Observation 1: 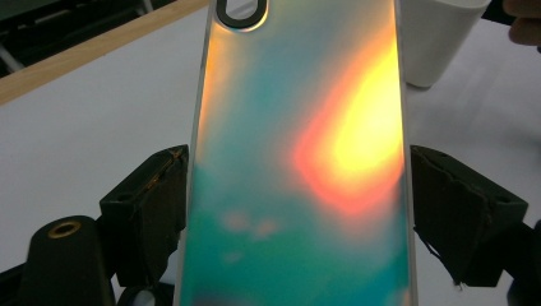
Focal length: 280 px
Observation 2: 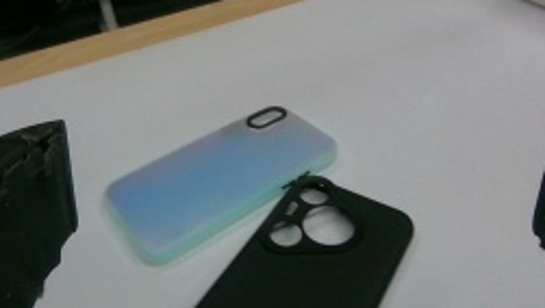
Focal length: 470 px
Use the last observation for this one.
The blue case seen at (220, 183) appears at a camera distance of 11.8 inches.
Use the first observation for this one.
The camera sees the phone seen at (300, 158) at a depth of 3.7 inches.
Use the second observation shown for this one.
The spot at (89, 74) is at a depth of 16.5 inches.
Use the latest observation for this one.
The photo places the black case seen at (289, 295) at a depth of 9.4 inches.
